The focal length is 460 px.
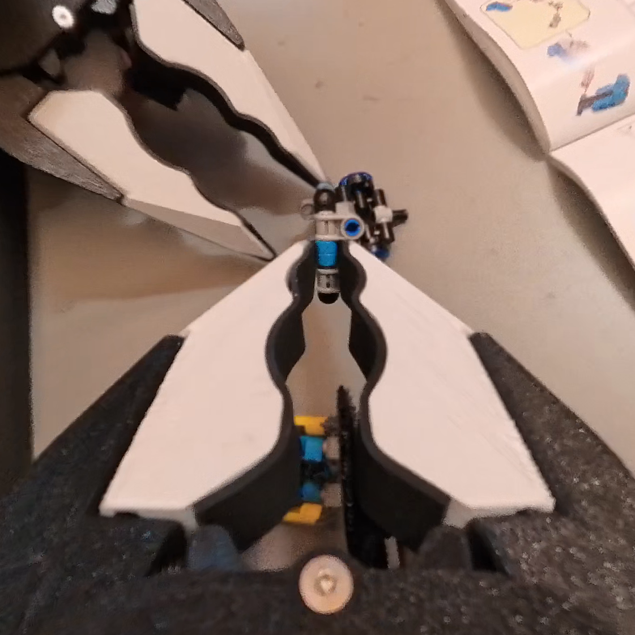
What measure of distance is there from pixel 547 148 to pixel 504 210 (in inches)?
1.25

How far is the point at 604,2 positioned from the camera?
177 mm

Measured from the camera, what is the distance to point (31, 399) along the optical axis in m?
0.24

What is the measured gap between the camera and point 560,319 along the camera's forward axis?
17.5 centimetres

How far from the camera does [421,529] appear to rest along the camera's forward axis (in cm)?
7.1

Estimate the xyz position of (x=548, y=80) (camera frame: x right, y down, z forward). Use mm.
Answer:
(95, -97, 178)

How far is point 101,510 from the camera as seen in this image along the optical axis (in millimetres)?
66

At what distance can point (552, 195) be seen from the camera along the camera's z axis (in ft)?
0.61

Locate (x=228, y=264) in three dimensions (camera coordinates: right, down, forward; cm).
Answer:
(-4.4, -2.7, 22.7)

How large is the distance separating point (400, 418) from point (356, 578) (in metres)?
0.03

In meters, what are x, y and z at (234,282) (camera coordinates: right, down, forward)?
(-0.040, -0.018, 0.224)

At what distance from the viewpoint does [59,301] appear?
254 millimetres

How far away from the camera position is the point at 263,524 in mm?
76

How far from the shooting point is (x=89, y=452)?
0.07 metres
